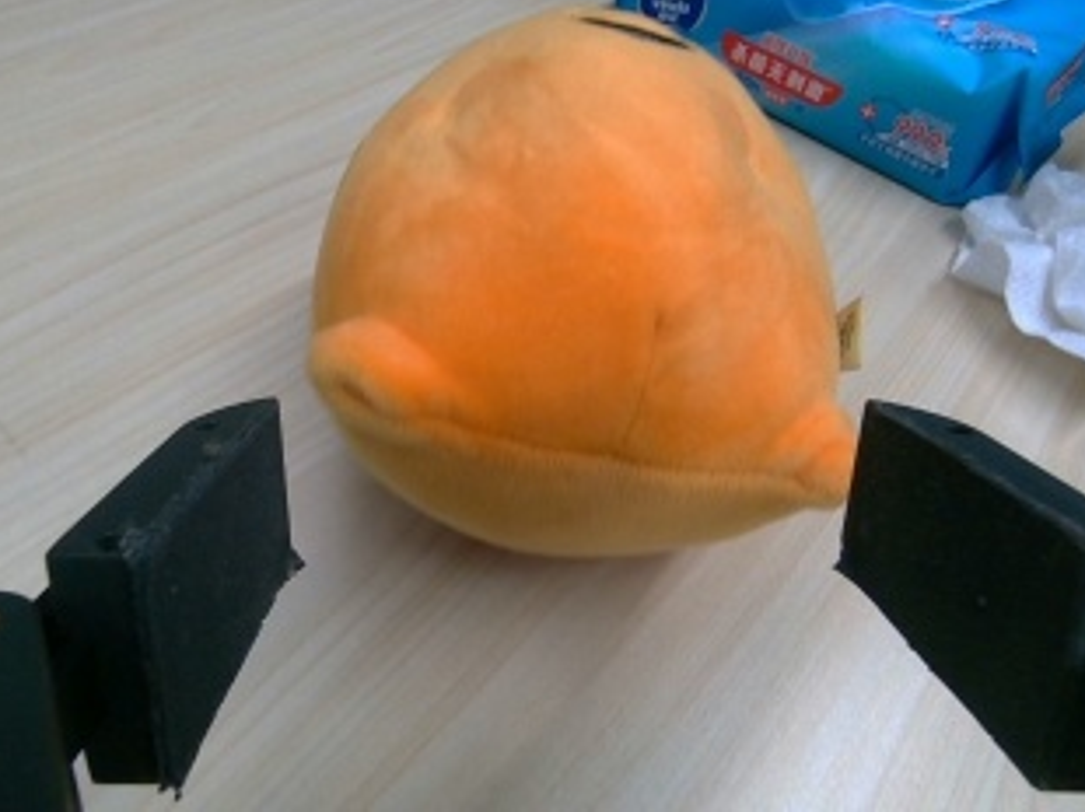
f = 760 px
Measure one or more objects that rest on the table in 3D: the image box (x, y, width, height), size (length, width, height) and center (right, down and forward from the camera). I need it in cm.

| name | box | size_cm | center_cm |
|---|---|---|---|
| orange plush toy | [308, 7, 546, 549] | [10.1, 8.8, 11.2] | [0.4, -1.3, 17.4] |

